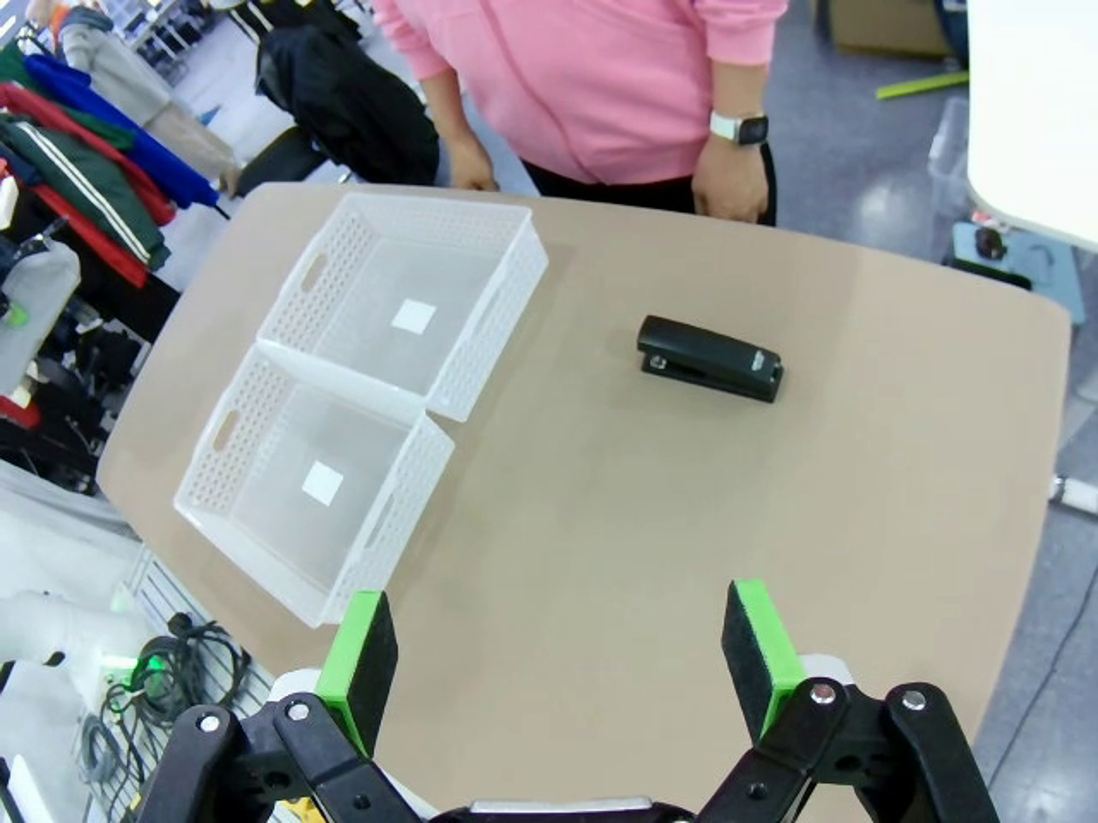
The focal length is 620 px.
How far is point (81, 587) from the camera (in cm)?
160.3
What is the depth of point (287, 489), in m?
0.650
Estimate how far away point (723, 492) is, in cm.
46.9
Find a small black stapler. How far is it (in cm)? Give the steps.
Position in the image: (683, 352)
Edges: (638, 341), (782, 376)
Span in pixels = √((782 - 638)² + (376 - 341)²) = 148 px
Actual span ≈ 11.6 cm
Distance = focal length · actual span / span in pixels = 620 · 11.6 / 148 = 48.6 cm
